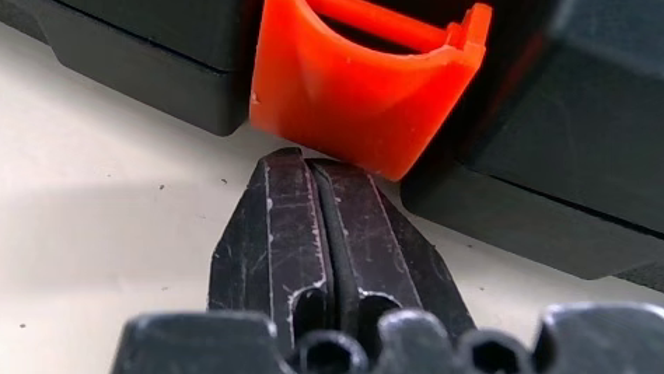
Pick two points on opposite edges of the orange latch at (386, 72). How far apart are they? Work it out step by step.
True size ≈ 2.6 cm
Endpoints: (259, 28), (460, 99)
Apparent size = √((460 - 259)² + (99 - 28)²) = 213 px
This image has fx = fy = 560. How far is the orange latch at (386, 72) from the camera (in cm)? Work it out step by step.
Depth = focal length · true size / apparent size = 560 · 2.6 / 213 = 6.8 cm
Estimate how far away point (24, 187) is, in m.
0.10
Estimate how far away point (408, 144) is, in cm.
7.6
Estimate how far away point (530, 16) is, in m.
0.06
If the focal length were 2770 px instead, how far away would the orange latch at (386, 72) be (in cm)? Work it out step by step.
Depth = focal length · true size / apparent size = 2770 · 2.6 / 213 = 33.8 cm
